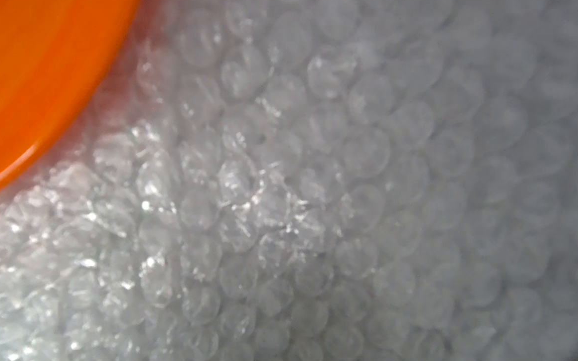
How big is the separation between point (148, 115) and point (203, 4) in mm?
26

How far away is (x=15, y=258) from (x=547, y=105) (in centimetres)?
13.5

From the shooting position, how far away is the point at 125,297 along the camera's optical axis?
7.9 cm

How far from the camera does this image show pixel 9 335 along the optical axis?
0.250 ft

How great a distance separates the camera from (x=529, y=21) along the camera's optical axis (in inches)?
3.48

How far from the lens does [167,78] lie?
77 mm

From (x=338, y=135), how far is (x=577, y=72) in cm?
5.8

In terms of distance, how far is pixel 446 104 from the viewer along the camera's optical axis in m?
0.087

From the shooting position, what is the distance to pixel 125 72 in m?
0.076

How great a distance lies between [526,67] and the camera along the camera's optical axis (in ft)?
0.292

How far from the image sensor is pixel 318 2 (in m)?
0.082

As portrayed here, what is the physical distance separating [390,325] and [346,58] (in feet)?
0.211

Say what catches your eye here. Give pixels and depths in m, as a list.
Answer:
- sheet (306,188): 0.084 m

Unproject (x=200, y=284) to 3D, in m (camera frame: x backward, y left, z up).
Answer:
(-0.082, 0.023, -0.025)

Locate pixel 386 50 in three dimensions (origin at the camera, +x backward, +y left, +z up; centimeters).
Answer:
(-8.4, -2.2, 2.7)
